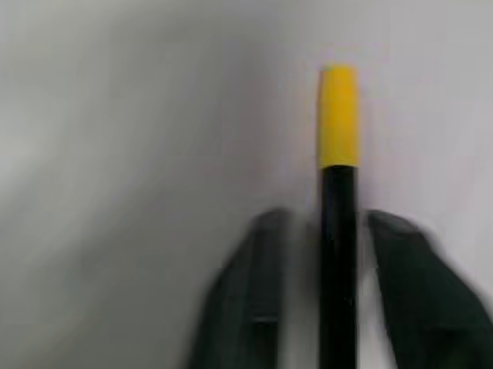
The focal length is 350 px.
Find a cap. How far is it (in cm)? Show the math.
Location: (338, 117)
Endpoints: (317, 116), (359, 116)
Span in pixels = 359 − 317 = 42 px
True span ≈ 1.3 cm
Depth = focal length × true span ÷ span in pixels = 350 × 1.3 ÷ 42 = 10.8 cm
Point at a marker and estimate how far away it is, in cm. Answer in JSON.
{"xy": [338, 276], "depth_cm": 9.0}
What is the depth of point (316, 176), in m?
0.109
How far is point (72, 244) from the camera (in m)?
0.092
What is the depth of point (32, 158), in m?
0.093
